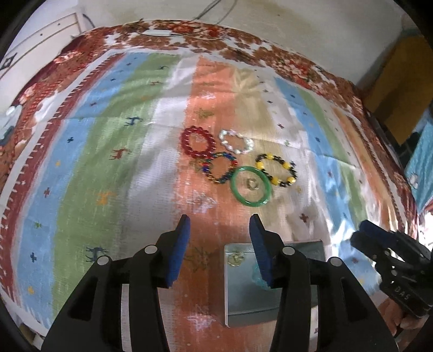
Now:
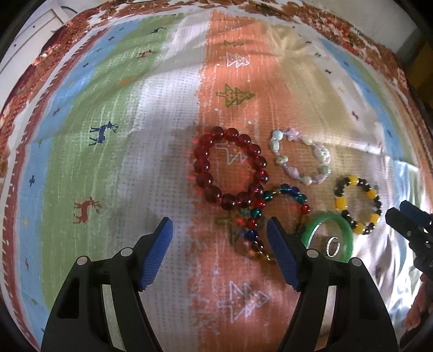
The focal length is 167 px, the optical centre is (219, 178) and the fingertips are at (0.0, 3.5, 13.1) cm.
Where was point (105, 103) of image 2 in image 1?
[135, 106]
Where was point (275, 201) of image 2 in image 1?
[219, 158]
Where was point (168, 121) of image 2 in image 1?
[170, 121]
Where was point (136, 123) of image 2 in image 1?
[153, 119]
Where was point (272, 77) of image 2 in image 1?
[227, 105]
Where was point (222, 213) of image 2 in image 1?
[192, 159]
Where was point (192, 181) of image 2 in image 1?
[179, 146]
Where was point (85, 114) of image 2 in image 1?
[121, 110]
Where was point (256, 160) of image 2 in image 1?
[211, 141]
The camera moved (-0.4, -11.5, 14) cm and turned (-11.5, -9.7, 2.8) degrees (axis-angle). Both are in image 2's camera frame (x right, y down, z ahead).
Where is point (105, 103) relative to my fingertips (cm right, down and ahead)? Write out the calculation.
Match in image 1: (135, 106)
Lens distortion: large, but it mostly cancels out here
Without the rotation = (135, 106) rotated by (11.5, 9.7, -2.8) degrees = (157, 73)
Shift in x = 157 - 105 = 52 px
Pixels from centre = 157 - 219 = -62 px
Depth = (focal length × move right - pixels from centre × move ahead) / shift = (167 × (-0.4) - (-62) × 14) / 52 = (-66.8 - (-868)) / 52 = 801.2 / 52 = 15.4 cm
Right of the camera ≈ -14.0 cm
Down from the camera ≈ -9.3 cm
Offset = (right, down, depth) - fingertips = (-14.0, -9.3, 15.4) - (0.0, 3.5, 13.1) = (-14.0, -12.8, 2.3) cm
Would the fingertips close on that exact spot? no
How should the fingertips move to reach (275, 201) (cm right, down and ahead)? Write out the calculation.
Match in image 1: (219, 158)
Lens distortion: small
Without the rotation = (219, 158) rotated by (11.5, 9.7, -2.8) degrees = (246, 121)
Shift in y = 121 - 201 = -80 px
Pixels from centre = 121 - 178 = -57 px
Depth = (focal length × move down - pixels from centre × move ahead) / shift = (167 × (-11.5) - (-57) × 14) / (-80) = (-1920.5 - (-798)) / (-80) = -1122.5 / (-80) = 14.0 cm
Right of the camera ≈ 4.9 cm
Down from the camera ≈ 1.9 cm
Offset = (right, down, depth) - fingertips = (4.9, 1.9, 14.0) - (0.0, 3.5, 13.1) = (4.9, -1.6, 0.9) cm
Would the fingertips close on that exact spot? maybe
